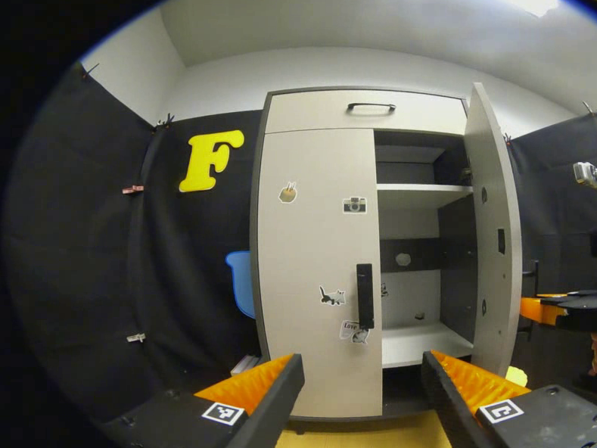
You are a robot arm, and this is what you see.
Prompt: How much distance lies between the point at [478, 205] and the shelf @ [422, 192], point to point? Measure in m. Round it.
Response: ~0.14 m

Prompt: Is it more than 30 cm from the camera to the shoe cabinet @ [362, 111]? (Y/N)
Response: Y

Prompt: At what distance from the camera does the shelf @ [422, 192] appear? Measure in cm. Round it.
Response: ~52 cm

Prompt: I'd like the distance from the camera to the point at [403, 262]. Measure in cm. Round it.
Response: ~73 cm

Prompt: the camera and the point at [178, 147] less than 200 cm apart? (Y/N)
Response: Y

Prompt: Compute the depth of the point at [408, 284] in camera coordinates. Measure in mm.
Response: ~715 mm

